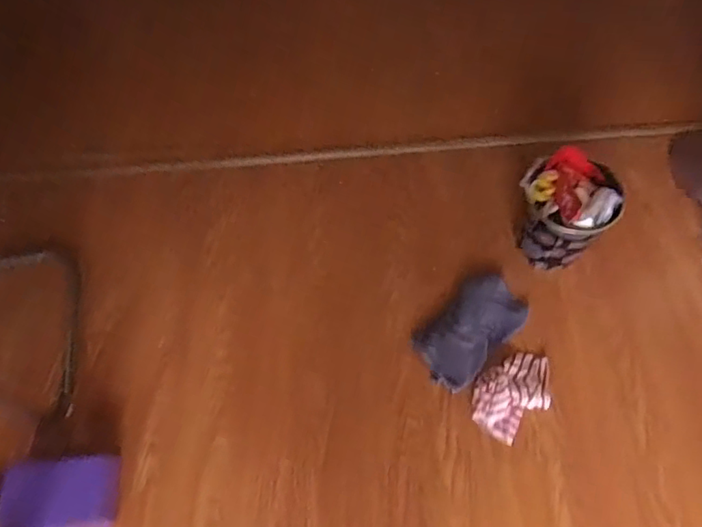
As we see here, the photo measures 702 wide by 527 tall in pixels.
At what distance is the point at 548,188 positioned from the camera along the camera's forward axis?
48.68 inches

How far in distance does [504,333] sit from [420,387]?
0.778ft

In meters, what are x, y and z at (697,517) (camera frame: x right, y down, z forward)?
(0.692, 0.508, 1.089)

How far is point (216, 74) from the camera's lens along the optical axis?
183.6 centimetres

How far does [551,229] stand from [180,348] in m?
0.919

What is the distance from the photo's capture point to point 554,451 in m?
1.171

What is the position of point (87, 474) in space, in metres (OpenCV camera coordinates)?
(-0.563, 0.450, 1.147)

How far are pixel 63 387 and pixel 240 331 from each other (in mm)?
431

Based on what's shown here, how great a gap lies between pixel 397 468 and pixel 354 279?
49.3cm

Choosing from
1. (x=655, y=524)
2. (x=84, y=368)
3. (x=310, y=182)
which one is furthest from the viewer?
(x=310, y=182)

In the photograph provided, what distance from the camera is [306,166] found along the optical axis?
4.937 feet

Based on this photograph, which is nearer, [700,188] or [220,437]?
[220,437]

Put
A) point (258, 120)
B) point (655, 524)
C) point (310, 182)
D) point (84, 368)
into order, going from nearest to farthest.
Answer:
point (655, 524), point (84, 368), point (310, 182), point (258, 120)

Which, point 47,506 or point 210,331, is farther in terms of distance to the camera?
point 210,331

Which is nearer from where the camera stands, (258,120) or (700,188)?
(700,188)

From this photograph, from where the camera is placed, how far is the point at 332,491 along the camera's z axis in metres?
1.171

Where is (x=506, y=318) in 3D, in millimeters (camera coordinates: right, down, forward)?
(372, 131, 1302)

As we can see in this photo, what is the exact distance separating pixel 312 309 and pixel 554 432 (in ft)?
2.081

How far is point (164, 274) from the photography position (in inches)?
55.11

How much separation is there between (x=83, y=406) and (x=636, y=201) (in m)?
1.428

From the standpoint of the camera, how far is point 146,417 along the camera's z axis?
1232 mm

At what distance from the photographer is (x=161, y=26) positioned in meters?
1.663

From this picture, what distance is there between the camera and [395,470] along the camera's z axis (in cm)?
118.7
